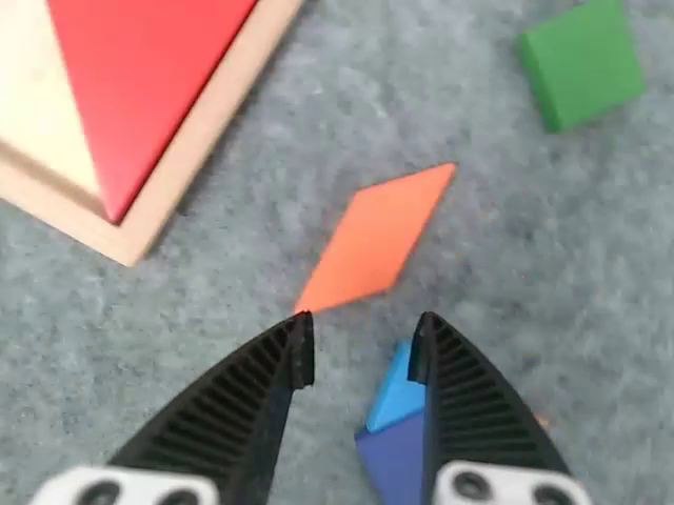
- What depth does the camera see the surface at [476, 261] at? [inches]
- Around 6.9 in.
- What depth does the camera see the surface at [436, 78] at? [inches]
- Around 6.5 in.
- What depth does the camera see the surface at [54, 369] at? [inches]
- Around 6.3 in.
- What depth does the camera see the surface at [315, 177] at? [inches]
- Around 6.4 in.
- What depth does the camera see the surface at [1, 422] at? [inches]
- Around 6.3 in.
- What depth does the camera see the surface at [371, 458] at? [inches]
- Around 6.9 in.
